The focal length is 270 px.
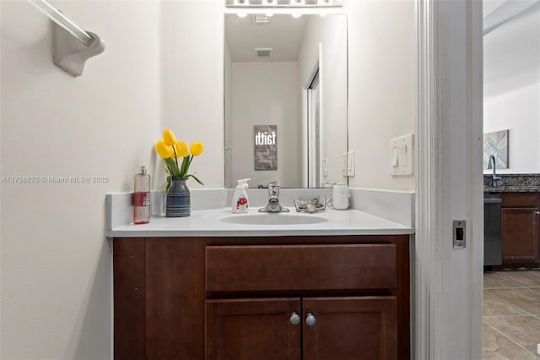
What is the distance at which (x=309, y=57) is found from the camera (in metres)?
1.47

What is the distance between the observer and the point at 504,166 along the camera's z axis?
15.3ft

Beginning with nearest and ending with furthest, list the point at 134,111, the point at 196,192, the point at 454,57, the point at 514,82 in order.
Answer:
the point at 454,57 < the point at 134,111 < the point at 196,192 < the point at 514,82

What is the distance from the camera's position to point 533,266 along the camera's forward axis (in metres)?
2.77

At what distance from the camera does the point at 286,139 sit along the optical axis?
146cm

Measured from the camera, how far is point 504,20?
218cm

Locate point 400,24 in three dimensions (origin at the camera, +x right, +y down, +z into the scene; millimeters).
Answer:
(427, -510, 884)

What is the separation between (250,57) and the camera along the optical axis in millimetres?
1443

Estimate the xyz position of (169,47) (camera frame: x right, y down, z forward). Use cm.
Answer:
(-47, -61, 126)

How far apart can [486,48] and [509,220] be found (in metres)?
1.89

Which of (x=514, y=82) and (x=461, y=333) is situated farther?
(x=514, y=82)

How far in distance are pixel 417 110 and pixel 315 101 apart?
763 millimetres

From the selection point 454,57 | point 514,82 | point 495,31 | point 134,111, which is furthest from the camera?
point 514,82

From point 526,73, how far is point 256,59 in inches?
171

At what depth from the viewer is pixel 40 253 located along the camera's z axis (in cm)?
56

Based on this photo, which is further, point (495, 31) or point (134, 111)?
point (495, 31)

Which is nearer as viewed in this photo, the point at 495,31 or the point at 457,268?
the point at 457,268

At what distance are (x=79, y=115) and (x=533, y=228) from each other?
385 centimetres

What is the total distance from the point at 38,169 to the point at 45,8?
12.1 inches

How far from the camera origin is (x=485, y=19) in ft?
7.07

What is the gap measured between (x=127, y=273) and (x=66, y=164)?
1.18 feet

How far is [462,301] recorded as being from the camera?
2.39 feet

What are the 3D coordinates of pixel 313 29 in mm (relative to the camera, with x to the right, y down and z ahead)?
(230, -797, 1429)
